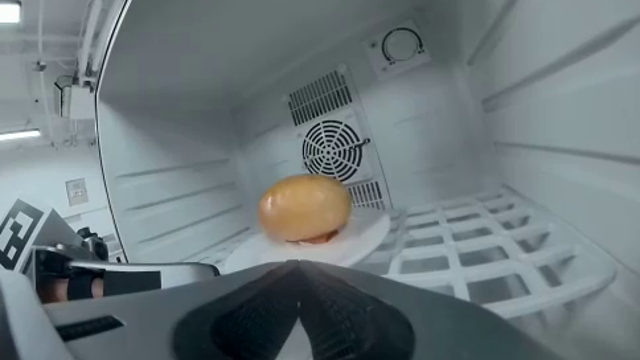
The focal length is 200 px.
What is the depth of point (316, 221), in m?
0.16
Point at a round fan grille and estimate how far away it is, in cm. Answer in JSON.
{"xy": [331, 150], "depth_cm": 25.8}
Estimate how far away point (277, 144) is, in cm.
30.3
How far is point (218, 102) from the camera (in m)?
0.31
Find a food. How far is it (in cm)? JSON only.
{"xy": [304, 208], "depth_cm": 16.5}
